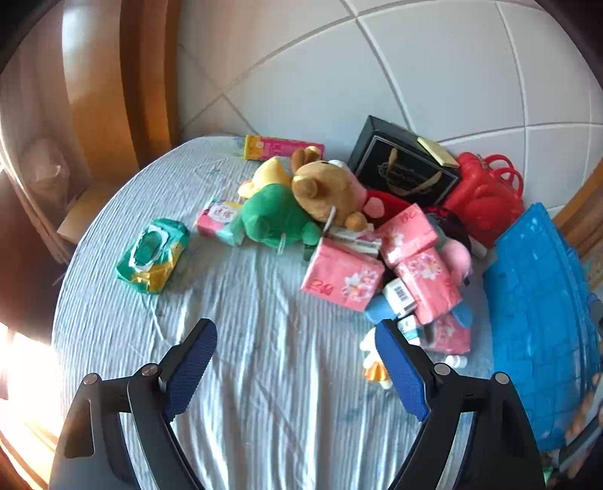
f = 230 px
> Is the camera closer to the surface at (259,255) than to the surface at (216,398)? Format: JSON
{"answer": false}
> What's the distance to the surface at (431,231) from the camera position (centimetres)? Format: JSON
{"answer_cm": 37.5}
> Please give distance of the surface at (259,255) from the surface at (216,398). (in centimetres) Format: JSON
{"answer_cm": 26.4}
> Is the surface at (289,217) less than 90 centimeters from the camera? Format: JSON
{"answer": true}
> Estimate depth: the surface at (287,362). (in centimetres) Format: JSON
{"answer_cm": 34.3}
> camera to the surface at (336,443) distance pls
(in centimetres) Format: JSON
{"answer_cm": 28.3}
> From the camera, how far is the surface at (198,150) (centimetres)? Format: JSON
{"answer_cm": 55.7}
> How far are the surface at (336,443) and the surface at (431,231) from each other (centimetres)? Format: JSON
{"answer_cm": 40.3}
